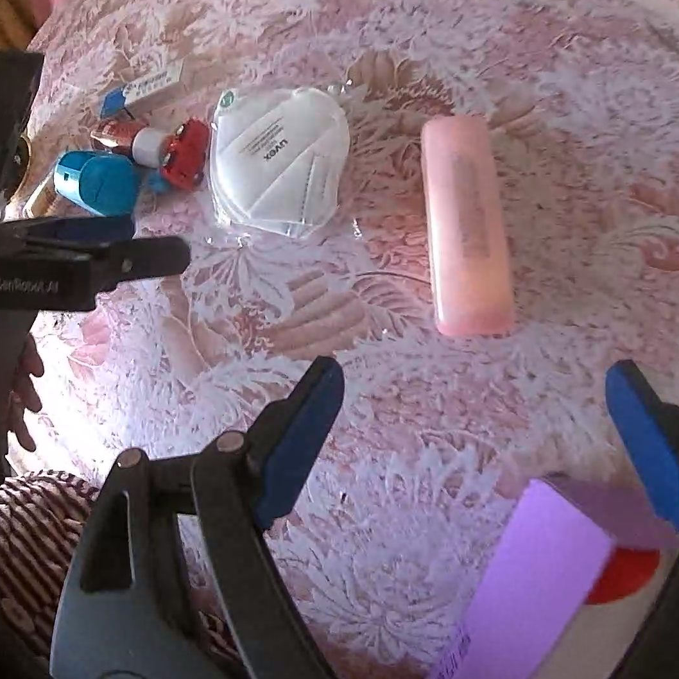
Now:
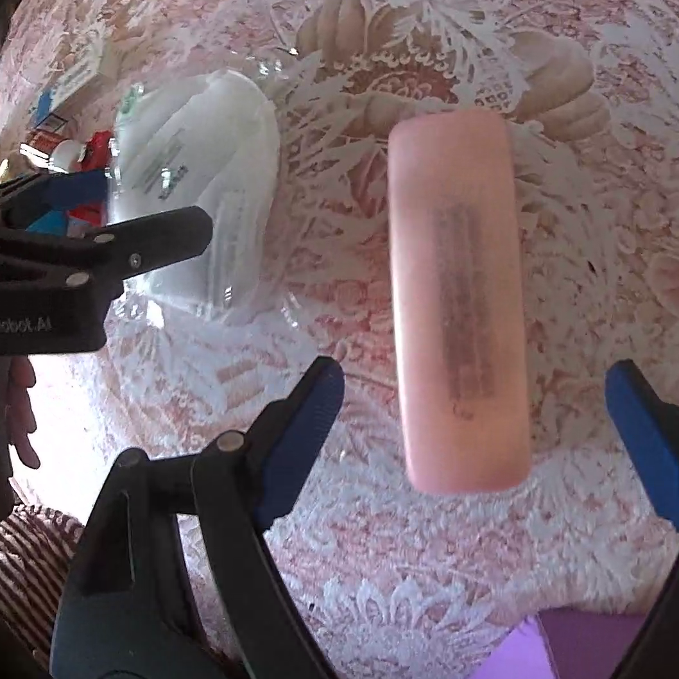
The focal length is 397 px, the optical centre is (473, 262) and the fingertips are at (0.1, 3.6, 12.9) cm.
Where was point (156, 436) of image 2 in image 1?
[220, 346]
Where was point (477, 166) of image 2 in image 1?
[474, 147]
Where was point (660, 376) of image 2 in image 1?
[593, 275]
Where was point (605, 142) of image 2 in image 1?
[544, 138]
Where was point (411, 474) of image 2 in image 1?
[439, 331]
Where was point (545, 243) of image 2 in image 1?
[511, 193]
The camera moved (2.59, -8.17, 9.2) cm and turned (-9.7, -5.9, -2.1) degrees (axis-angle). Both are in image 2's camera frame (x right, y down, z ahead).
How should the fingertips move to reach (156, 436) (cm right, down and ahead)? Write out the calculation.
Match in image 1: (220, 346)
Lens distortion: too large to triangulate
Depth by eye ≈ 14.4 cm
Right of the camera ≈ -16.7 cm
Down from the camera ≈ 9.2 cm
Offset = (right, down, depth) − fingertips = (-16.7, 9.2, 14.4) − (0.1, 3.6, 12.9) = (-16.8, 5.6, 1.5) cm
Between the fingers? no
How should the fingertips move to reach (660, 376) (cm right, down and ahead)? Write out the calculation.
Match in image 1: (593, 275)
Lens distortion: too large to triangulate
Depth by eye ≈ 15.5 cm
Right of the camera ≈ 8.2 cm
Down from the camera ≈ 5.0 cm
Offset = (right, down, depth) − fingertips = (8.2, 5.0, 15.5) − (0.1, 3.6, 12.9) = (8.1, 1.4, 2.6) cm
Between the fingers? no
